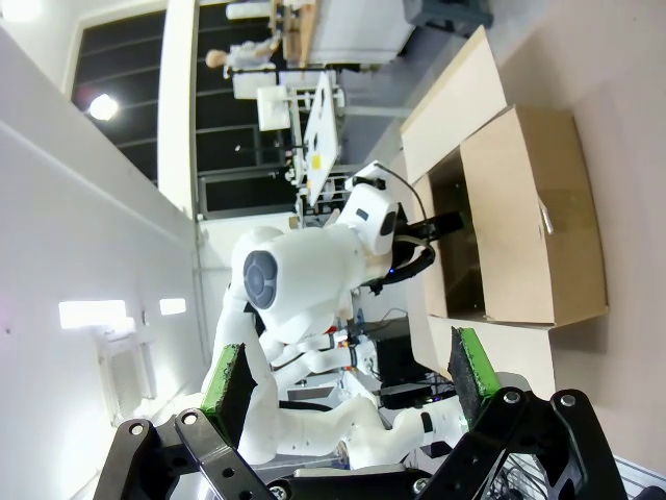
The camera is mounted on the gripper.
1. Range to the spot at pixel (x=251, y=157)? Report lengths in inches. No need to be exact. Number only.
206
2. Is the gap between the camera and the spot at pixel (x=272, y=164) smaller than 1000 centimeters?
yes
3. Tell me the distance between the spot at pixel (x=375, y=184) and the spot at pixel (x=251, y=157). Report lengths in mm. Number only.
5110
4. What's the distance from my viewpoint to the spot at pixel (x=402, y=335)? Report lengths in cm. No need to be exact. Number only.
201
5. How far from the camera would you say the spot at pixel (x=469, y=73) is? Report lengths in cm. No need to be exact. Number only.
44
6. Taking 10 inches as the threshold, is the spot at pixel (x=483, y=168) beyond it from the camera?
yes
